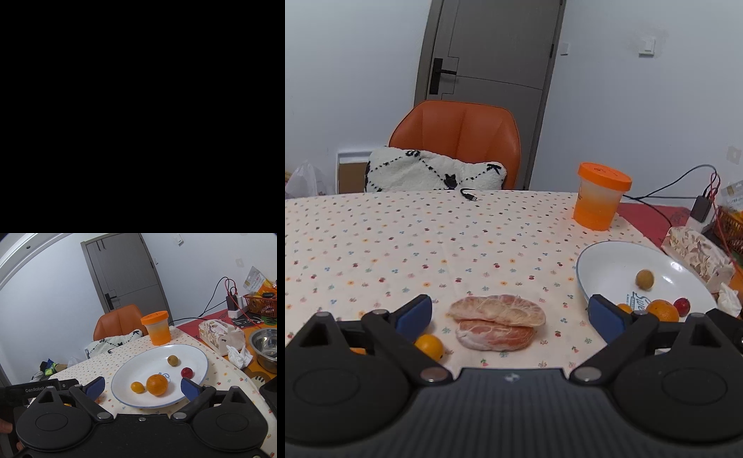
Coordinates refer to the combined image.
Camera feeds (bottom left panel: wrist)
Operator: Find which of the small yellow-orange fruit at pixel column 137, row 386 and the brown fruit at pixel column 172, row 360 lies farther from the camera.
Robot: That would be the brown fruit.
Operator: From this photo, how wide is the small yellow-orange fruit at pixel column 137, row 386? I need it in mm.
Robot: I'd put it at 30 millimeters.
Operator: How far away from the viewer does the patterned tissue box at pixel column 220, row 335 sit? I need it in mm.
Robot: The patterned tissue box at pixel column 220, row 335 sits about 253 millimeters away.
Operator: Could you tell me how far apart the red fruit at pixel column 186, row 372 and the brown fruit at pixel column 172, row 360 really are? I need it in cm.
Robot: Around 5.7 centimeters, point to point.
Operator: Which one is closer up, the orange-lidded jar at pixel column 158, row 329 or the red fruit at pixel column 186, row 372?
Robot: That would be the red fruit.
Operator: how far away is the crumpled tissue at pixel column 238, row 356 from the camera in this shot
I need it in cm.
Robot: Looks like 19.7 centimeters.
